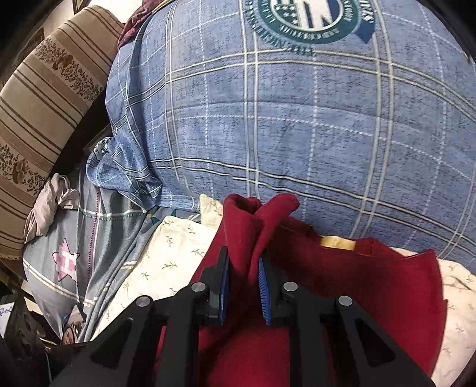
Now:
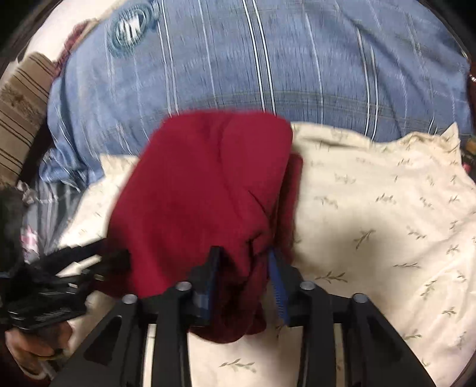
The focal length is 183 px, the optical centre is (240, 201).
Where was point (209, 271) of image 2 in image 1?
on the gripper
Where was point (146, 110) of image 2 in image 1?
[311, 162]
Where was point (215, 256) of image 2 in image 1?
on the gripper
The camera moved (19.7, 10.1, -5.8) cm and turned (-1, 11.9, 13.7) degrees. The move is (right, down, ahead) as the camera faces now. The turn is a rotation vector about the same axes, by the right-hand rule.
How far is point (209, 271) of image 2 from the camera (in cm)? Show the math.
Same point in image 1: it moves with the camera, so can't triangulate
Depth ≈ 9.0 cm
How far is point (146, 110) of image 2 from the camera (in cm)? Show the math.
Same point in image 1: (311, 162)
Lens distortion: too large to triangulate
Depth ≈ 26.6 cm
